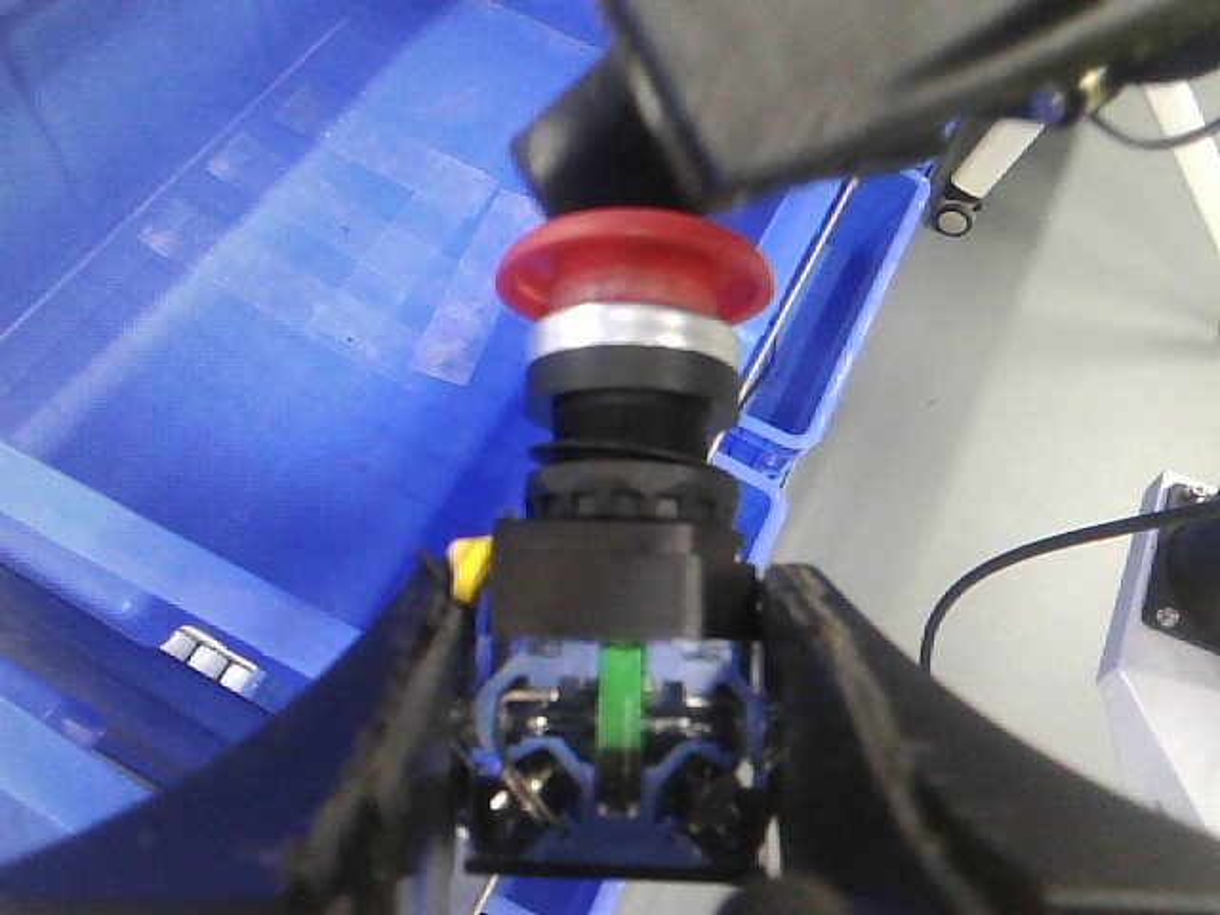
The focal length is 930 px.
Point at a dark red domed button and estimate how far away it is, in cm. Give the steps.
Pixel: (671, 258)
Edge pixels: (502, 263), (767, 265)
Size in the image = sqrt((767 - 502)^2 + (265 - 263)^2) = 265 px
Actual size ≈ 3.4 cm
Distance = focal length * actual size / size in the image = 930 * 3.4 / 265 = 11.9 cm
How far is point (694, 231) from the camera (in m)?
0.115
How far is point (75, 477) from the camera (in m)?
0.403
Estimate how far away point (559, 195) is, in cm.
15.0
